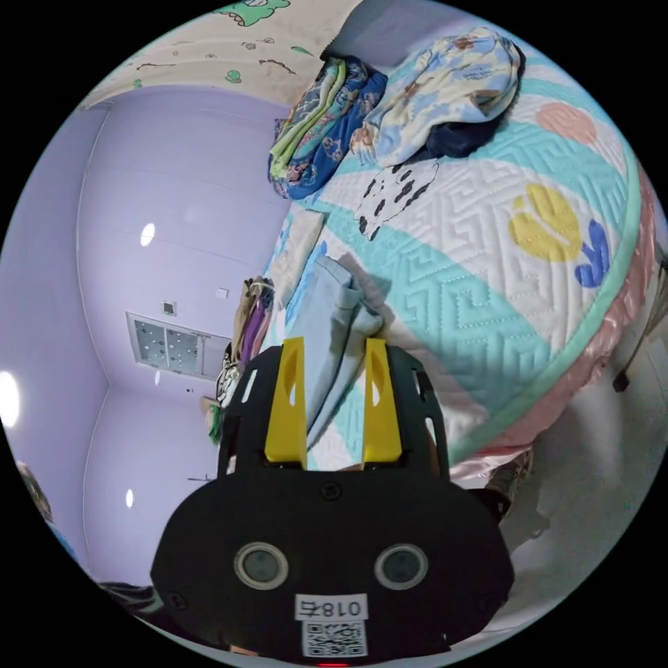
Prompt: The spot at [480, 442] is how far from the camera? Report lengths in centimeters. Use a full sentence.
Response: The distance between the lens and the spot at [480, 442] is 9.6 cm.

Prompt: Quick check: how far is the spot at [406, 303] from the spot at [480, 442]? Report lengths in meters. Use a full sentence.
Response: Measured in 3D, the distance from the spot at [406, 303] to the spot at [480, 442] is 0.116 m.

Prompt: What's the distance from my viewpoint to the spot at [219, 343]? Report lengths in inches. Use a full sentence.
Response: The distance between the lens and the spot at [219, 343] is 79.5 in.

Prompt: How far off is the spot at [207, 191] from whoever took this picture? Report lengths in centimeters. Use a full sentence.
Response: From where the picture was taken, the spot at [207, 191] is about 106.3 cm away.

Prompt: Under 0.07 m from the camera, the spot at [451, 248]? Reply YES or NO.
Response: NO

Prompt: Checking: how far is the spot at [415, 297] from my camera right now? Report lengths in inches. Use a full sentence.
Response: From the viewpoint of this photo, the spot at [415, 297] is 5.6 in away.

